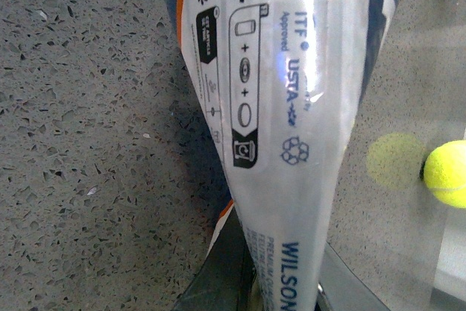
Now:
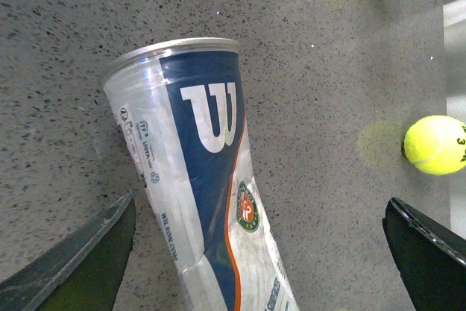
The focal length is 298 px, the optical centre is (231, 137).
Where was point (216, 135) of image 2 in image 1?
moved
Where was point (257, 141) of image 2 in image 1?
hidden
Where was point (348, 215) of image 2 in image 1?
[359, 238]
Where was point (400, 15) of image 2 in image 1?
[454, 18]
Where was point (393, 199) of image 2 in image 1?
on the gripper
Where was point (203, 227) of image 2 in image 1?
moved
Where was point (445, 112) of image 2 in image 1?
[462, 139]
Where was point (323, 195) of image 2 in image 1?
[342, 211]
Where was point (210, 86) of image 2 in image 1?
moved
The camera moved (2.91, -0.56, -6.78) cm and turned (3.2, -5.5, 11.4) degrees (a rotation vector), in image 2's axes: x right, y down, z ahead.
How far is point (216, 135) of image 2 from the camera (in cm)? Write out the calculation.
Match in image 1: it moved, so can't triangulate
Estimated depth: about 12.3 cm
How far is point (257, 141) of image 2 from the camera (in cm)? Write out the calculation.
Match in image 1: hidden, so can't triangulate
Estimated depth: about 24.0 cm
